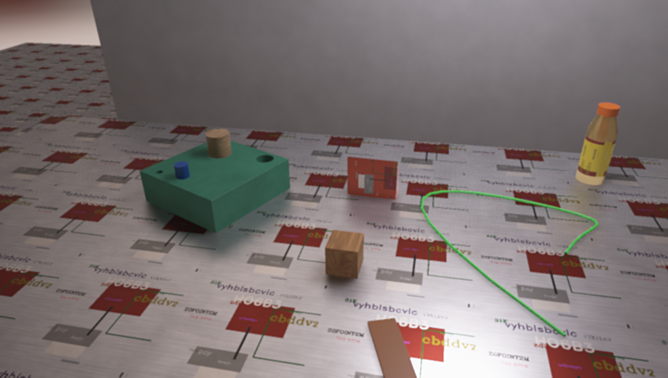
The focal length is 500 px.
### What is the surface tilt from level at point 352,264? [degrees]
90

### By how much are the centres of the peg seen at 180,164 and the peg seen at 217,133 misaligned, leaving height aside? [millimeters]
90

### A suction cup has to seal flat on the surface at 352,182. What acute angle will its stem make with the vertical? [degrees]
90

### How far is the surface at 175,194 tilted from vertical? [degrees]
0

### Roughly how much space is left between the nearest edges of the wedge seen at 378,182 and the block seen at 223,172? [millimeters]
96

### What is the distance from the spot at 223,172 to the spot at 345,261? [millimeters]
261

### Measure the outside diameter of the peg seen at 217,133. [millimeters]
37

